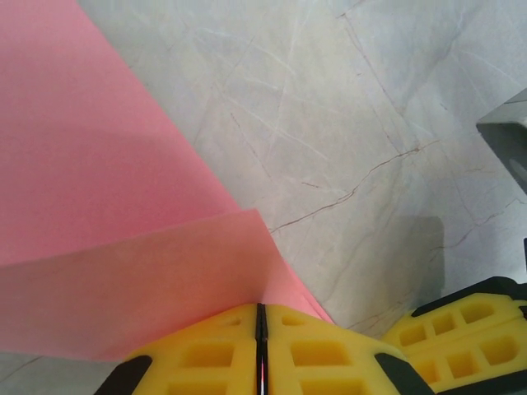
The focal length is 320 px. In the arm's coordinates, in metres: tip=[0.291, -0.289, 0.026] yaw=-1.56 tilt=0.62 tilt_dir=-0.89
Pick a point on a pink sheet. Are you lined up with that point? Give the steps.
Pink sheet: pixel (100, 170)
Spot straight below the gripper: (248, 310)
Error right in the picture ≈ -0.040 m
Error up in the picture ≈ 0.043 m
Picture right, in the arm's axes = (cos(yaw), sin(yaw)) = (cos(-1.56), sin(-1.56)) = (0.011, -1.000)
Picture up, in the arm's axes = (-sin(yaw), cos(yaw)) = (1.000, 0.011)
Move = error right × picture right + error up × picture up = -0.040 × (0.011, -1.000) + 0.043 × (1.000, 0.011) = (0.043, 0.040) m
Target = tip + move = (0.291, -0.289) + (0.043, 0.040) = (0.334, -0.249) m
Length of the move = √(0.043² + 0.040²) = 0.059 m
Lined up (within 0.02 m)? 0.059 ≥ 0.02, so no
